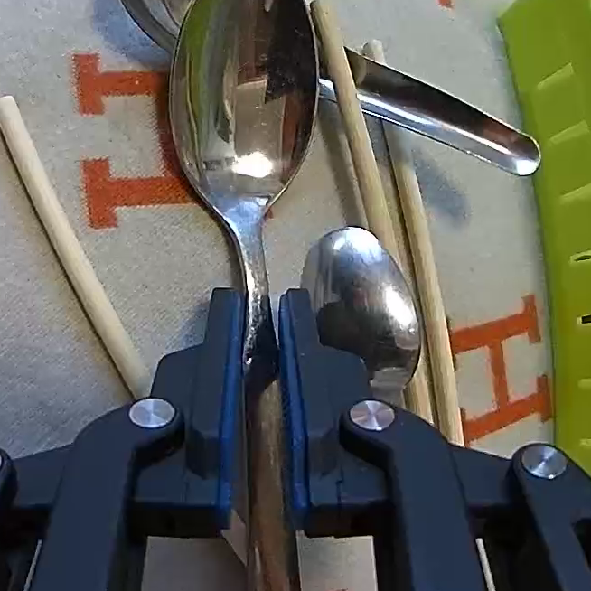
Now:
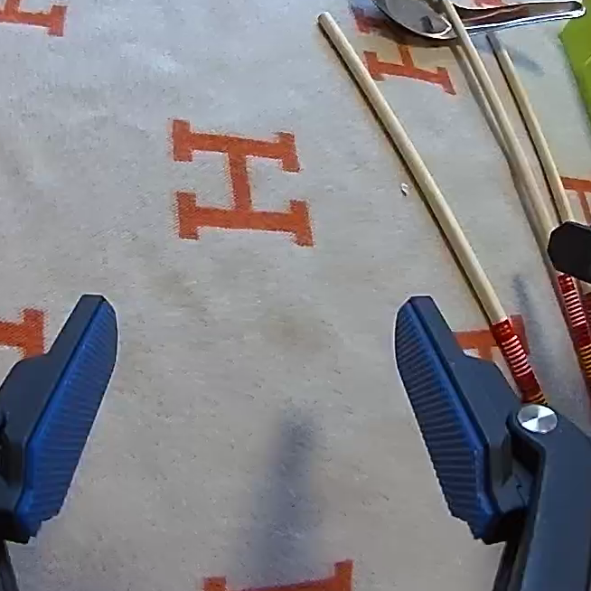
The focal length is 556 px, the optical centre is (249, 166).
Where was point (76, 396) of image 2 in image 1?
on the gripper
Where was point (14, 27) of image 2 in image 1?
out of view
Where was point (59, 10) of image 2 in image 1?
out of view
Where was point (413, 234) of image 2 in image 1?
hidden
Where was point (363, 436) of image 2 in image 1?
out of view
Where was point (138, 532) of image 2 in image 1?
out of view
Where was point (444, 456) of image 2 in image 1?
on the gripper
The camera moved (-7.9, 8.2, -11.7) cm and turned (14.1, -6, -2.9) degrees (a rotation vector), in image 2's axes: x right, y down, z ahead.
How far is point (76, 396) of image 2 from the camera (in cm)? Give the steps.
Same point in image 1: it moves with the camera, so can't triangulate
Depth by eye ≈ 9.2 cm
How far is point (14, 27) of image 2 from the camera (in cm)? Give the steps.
Same point in image 1: out of view, so can't triangulate
Depth by eye ≈ 20.1 cm
